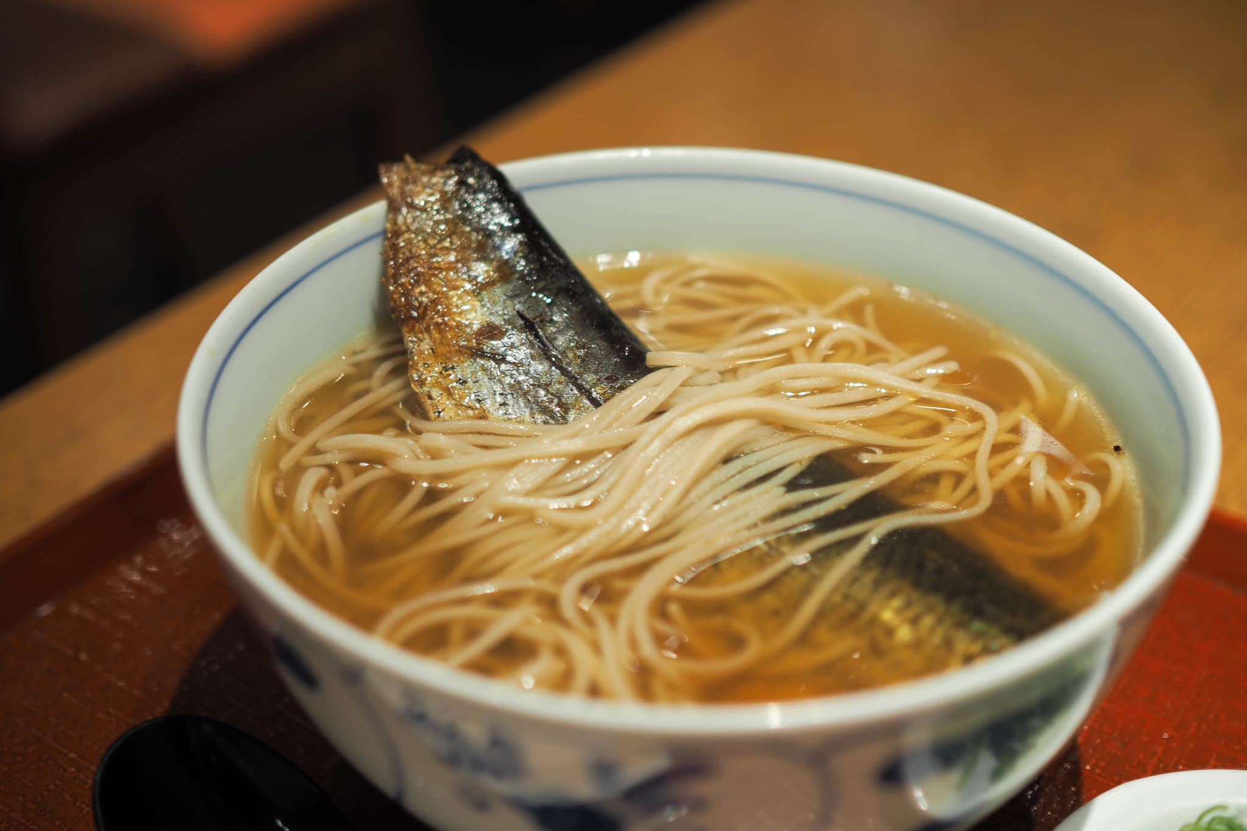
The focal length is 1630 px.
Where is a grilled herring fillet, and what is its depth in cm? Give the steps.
Position in the image: (581, 358)
Endpoints: (386, 228), (1010, 641)
Apparent span = √((1010 − 386)² + (641 − 228)²) = 748 px
Physical span ≈ 12.8 cm
Depth = focal length × physical span ÷ apparent span = 1630 × 12.8 ÷ 748 = 27.9 cm
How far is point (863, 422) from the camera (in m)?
0.279
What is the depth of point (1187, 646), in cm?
26.8
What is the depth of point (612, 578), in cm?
24.8
